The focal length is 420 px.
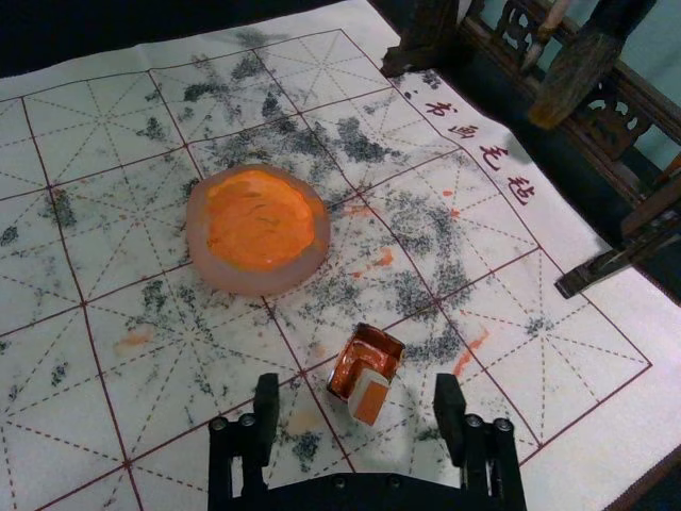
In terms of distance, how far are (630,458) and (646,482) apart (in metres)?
0.01

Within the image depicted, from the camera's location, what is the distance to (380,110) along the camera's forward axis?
37.0cm

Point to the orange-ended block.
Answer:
(368, 400)

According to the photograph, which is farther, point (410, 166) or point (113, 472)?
point (410, 166)

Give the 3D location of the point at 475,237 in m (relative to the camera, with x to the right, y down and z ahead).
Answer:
(0.099, -0.013, 0.301)

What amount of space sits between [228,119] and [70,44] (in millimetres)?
170

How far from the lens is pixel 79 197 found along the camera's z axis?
0.948 feet

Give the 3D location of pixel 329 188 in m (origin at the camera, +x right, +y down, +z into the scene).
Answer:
(-0.006, -0.050, 0.316)

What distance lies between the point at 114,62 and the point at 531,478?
441 millimetres

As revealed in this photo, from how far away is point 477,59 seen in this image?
420 mm

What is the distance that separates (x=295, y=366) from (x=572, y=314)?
0.19 meters

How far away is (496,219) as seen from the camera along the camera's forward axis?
0.31 m

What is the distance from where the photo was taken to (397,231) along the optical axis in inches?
11.68

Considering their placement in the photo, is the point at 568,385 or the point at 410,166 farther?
the point at 410,166

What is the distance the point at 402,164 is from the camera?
13.11 inches

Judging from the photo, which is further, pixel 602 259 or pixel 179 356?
pixel 602 259

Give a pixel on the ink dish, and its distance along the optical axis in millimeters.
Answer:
(255, 280), 258 millimeters

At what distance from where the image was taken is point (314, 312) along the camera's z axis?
0.26 metres

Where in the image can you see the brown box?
(368, 350)

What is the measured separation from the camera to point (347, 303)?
0.27 meters
